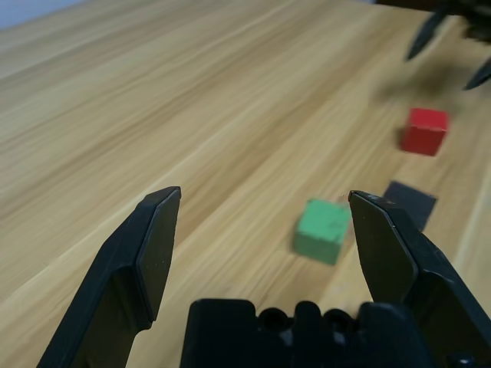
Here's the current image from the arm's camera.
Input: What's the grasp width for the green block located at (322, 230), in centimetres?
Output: 4.0 cm, roughly.
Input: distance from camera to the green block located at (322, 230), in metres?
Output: About 0.251 m.
